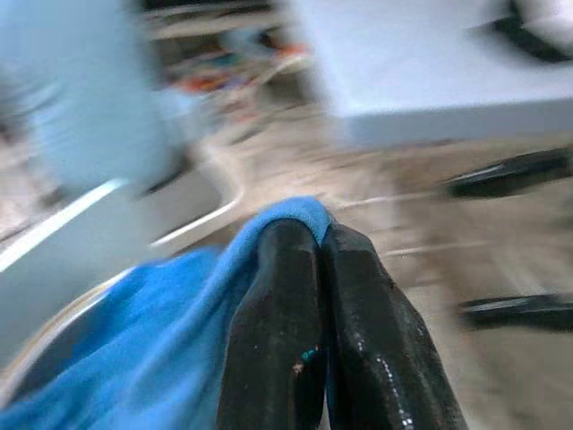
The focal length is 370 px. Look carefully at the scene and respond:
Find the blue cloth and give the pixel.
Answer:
[180, 359]

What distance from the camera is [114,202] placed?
496 millimetres

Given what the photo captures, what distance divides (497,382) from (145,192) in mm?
988

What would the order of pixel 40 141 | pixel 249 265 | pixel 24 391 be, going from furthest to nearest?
pixel 40 141
pixel 24 391
pixel 249 265

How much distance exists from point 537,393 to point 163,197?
1025 millimetres

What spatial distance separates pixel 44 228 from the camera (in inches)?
17.10

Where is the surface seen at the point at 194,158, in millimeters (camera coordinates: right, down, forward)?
(-248, -152, 937)

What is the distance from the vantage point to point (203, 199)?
0.826m

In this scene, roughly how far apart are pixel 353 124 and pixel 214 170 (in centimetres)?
55.6

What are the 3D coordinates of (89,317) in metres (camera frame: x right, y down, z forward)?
(-0.240, 0.121, 0.426)

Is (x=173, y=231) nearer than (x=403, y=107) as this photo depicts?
No

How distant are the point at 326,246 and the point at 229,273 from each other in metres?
0.031

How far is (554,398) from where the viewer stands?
2.835 feet

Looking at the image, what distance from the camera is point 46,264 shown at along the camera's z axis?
429mm

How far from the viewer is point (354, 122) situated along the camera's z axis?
1.319 feet

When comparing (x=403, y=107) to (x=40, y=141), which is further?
(x=40, y=141)

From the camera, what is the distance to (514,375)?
0.906 meters

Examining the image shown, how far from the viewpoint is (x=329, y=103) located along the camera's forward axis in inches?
18.08
